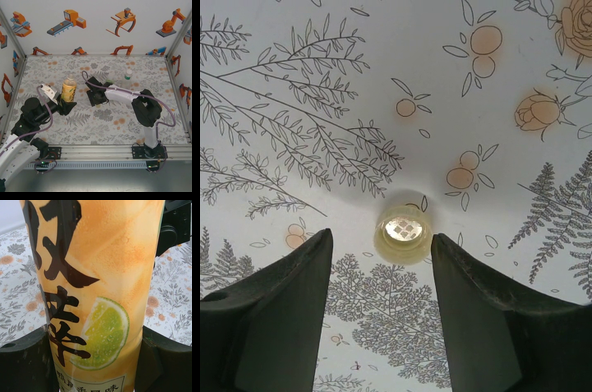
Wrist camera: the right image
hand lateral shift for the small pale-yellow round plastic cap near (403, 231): 0.011 meters to the right.
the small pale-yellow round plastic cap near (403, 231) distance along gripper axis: 0.013 meters.
